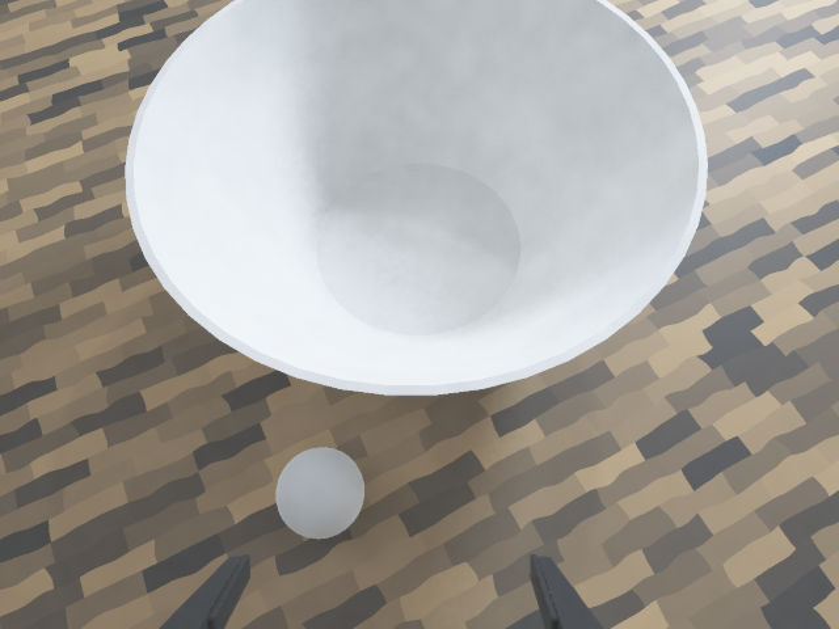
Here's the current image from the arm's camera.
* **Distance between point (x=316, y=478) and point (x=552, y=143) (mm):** 221
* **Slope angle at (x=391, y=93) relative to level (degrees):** 55
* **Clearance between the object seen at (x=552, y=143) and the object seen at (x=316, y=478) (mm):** 43
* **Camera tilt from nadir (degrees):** 26
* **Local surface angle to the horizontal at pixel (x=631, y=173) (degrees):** 58
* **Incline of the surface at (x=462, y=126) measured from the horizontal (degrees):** 55
